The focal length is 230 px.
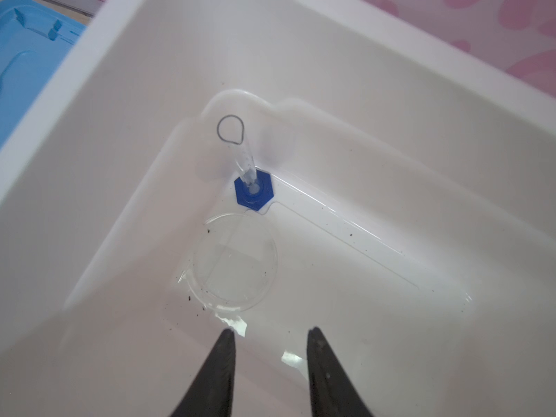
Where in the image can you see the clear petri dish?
(235, 262)

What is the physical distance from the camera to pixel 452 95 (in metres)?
0.092

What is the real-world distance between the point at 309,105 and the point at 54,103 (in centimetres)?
11.3

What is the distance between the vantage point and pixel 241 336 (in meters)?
0.230

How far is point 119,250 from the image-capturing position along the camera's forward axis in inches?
5.45

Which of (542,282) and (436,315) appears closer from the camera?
(542,282)

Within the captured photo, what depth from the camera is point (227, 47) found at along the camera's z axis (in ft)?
0.404

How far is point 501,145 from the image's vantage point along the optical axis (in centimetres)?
9.9

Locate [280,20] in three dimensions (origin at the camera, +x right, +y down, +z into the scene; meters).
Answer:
(0.001, -0.074, 0.098)

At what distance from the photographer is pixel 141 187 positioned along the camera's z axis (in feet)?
0.436

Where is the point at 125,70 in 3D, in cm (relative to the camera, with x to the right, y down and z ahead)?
(-6.3, -5.3, 9.3)

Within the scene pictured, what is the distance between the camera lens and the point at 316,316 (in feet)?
0.769

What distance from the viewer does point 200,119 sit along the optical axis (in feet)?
0.499

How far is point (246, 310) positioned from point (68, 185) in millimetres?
183

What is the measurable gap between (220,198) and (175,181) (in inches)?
3.58

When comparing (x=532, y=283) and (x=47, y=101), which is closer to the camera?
(x=47, y=101)

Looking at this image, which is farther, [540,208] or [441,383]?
[441,383]

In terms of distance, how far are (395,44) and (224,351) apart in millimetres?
119

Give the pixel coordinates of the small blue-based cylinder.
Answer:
[254,191]
